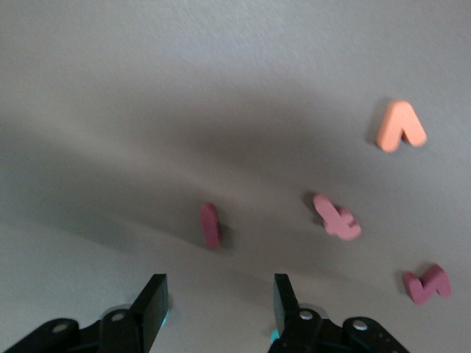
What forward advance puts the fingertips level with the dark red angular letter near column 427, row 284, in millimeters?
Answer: 21 millimeters
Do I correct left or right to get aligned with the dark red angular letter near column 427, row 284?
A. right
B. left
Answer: A. right
